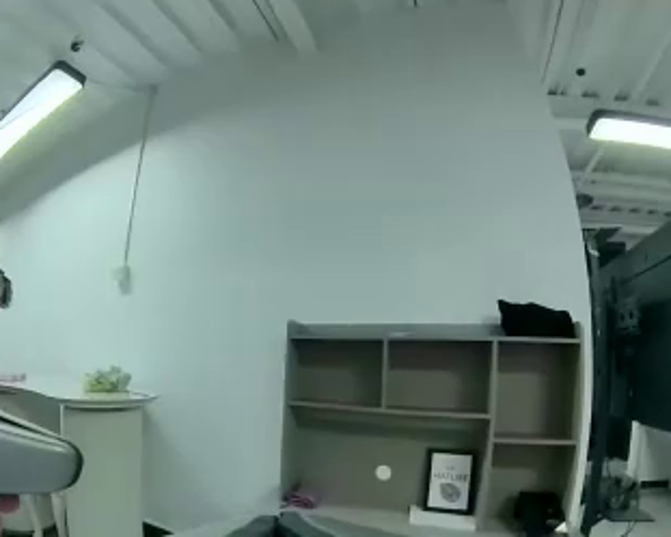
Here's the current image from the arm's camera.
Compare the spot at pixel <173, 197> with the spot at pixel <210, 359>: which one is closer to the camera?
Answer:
the spot at pixel <210, 359>
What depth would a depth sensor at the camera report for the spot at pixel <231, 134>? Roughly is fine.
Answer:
153 cm
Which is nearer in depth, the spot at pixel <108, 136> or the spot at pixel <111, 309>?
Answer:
the spot at pixel <111, 309>
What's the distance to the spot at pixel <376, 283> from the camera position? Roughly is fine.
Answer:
113 cm
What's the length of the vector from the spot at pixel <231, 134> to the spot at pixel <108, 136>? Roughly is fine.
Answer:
111 cm
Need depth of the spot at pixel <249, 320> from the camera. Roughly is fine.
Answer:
121 cm
